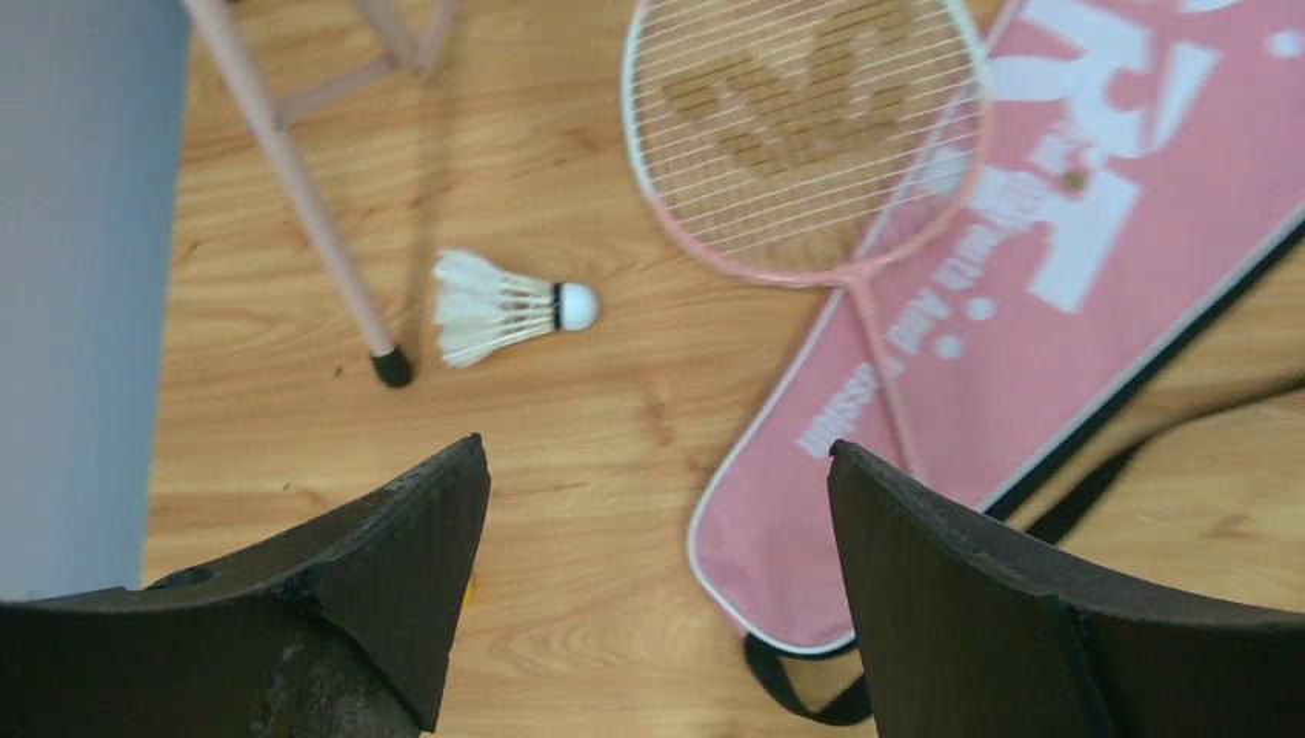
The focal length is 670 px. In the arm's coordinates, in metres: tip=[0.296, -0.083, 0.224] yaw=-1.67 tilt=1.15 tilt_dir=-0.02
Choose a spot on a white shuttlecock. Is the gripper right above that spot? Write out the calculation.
White shuttlecock: pixel (500, 305)
Going straight down, the gripper lands at: (724, 505)
Offset right in the picture ≈ -0.114 m
Offset up in the picture ≈ 0.103 m
Picture right, in the arm's axes = (cos(yaw), sin(yaw)) = (cos(-1.67), sin(-1.67)) = (-0.099, -0.995)
Picture up, in the arm's axes = (-sin(yaw), cos(yaw)) = (0.995, -0.099)
Move = offset right × picture right + offset up × picture up = -0.114 × (-0.099, -0.995) + 0.103 × (0.995, -0.099) = (0.114, 0.103) m
Target = tip + move = (0.296, -0.083) + (0.114, 0.103) = (0.410, 0.020) m
Length of the move = √(0.114² + 0.103²) = 0.154 m
Lined up (within 0.02 m)? 0.154 ≥ 0.02, so no
